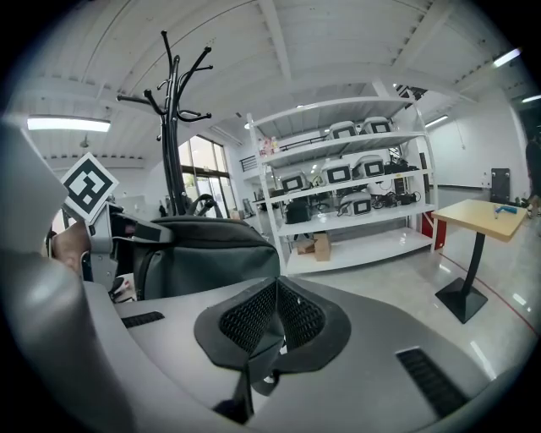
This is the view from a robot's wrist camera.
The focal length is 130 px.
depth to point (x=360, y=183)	1.08 metres
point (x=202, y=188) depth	4.75 metres
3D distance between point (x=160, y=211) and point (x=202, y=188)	2.38 metres
